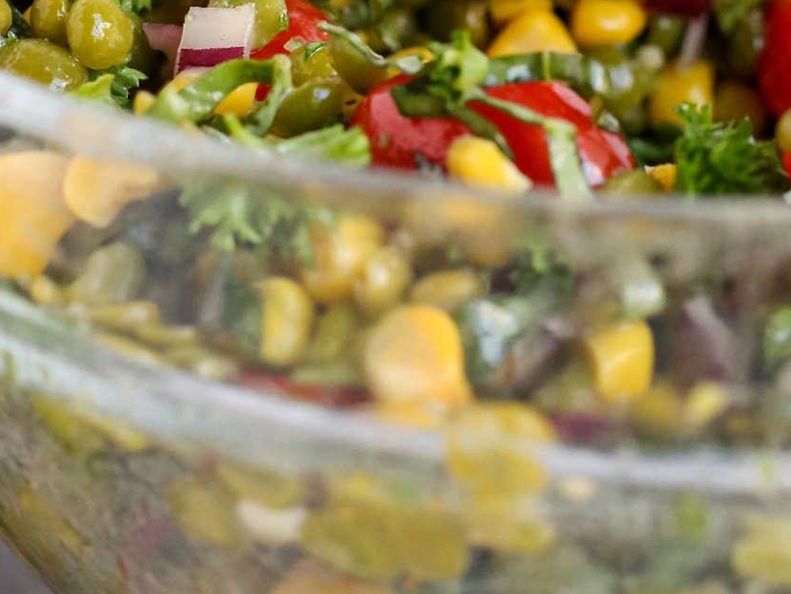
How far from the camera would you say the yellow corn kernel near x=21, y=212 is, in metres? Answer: About 0.289m.
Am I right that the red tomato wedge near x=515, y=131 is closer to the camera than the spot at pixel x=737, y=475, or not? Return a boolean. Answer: false
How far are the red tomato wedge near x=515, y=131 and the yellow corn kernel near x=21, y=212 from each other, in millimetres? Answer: 57mm
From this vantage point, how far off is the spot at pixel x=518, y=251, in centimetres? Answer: The camera is 26.7cm from the spot at pixel x=518, y=251.
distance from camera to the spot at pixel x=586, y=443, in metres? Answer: Around 0.273m.
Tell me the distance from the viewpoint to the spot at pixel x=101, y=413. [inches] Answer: The depth is 11.5in.
